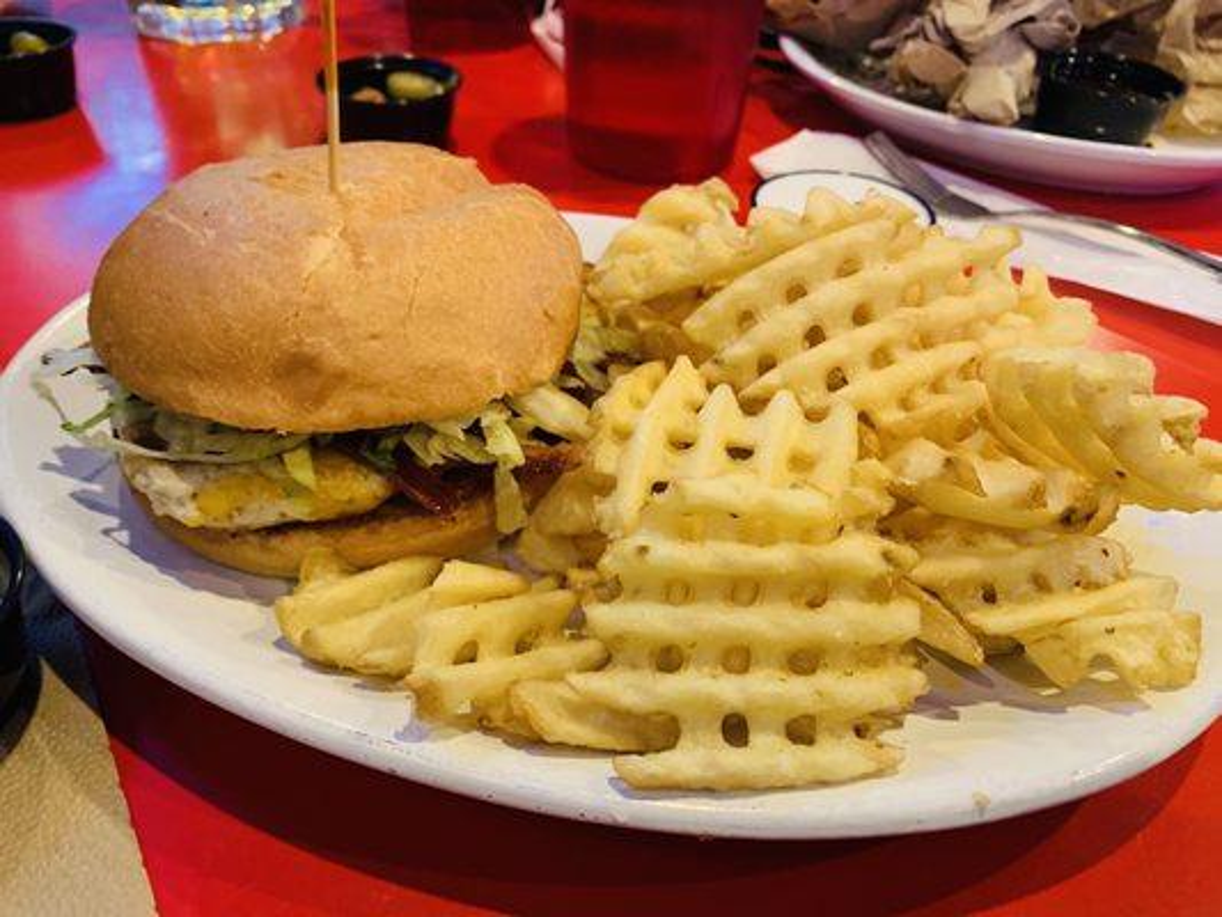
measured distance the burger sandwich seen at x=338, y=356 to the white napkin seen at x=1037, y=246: 11.5 in
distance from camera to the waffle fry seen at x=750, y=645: 13.2 in
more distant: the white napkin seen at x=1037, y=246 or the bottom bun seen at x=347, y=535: the white napkin
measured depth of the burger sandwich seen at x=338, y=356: 15.2 in
